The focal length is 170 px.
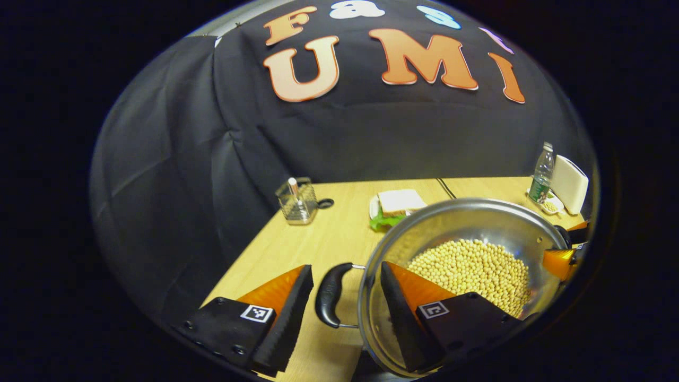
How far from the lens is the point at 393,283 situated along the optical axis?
0.297 feet

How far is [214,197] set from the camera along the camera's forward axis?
58.1 centimetres

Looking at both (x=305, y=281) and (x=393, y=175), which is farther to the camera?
(x=393, y=175)

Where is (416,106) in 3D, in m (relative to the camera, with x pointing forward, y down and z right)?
(0.457, -0.324, 0.261)

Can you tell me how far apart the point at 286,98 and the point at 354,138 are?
307mm

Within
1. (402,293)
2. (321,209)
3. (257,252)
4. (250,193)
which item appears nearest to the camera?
(402,293)

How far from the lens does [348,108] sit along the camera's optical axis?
51.2 cm

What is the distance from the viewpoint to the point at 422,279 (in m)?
0.090

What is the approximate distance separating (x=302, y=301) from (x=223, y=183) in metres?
0.730

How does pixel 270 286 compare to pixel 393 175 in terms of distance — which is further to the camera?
pixel 393 175

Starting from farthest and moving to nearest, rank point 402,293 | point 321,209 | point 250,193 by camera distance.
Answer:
point 250,193 > point 321,209 > point 402,293

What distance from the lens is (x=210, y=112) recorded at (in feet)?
1.688

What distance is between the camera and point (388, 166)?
618 millimetres

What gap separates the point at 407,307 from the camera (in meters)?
0.061

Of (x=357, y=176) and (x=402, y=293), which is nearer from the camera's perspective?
(x=402, y=293)

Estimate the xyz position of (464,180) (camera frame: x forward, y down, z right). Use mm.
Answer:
(506, -47, 474)

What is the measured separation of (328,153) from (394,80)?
0.390m

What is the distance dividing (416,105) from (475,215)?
0.466 m

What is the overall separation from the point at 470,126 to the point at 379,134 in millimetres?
355

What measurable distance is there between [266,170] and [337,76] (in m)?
0.548

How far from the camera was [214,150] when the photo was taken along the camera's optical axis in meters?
0.572

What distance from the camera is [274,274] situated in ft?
0.986

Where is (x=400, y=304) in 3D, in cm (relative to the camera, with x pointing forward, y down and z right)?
(6.7, 6.8, 3.3)
